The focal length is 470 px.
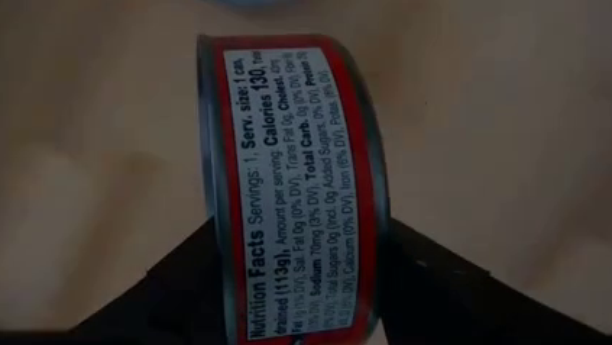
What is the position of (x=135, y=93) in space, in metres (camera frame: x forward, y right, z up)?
(0.237, -0.089, 0.041)

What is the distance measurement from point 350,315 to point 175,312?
4.3cm

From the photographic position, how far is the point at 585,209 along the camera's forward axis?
24.1cm

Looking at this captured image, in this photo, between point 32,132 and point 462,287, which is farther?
point 32,132

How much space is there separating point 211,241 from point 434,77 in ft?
0.57

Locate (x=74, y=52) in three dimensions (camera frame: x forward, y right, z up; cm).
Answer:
(23.3, -12.1, 6.2)

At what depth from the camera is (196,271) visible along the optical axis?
0.244 feet

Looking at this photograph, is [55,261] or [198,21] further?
[55,261]

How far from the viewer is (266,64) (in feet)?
0.31

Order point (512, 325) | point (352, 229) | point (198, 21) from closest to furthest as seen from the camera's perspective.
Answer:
point (512, 325), point (352, 229), point (198, 21)

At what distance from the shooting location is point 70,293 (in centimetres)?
26.3

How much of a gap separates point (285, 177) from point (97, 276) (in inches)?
8.51

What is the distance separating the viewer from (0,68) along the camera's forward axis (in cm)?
23.6

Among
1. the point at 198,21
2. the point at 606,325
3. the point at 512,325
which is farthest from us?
the point at 606,325

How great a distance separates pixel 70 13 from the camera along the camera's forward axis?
0.23 metres

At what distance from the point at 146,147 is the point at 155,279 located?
18.4 centimetres

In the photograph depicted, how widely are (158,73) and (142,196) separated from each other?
67 mm

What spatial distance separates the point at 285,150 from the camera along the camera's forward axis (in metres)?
0.09

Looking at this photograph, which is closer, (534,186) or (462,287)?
(462,287)

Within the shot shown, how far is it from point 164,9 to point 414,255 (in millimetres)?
194

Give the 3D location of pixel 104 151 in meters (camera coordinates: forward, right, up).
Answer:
(0.244, -0.109, 0.011)

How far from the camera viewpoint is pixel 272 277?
86mm

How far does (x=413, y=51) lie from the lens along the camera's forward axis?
22.8cm
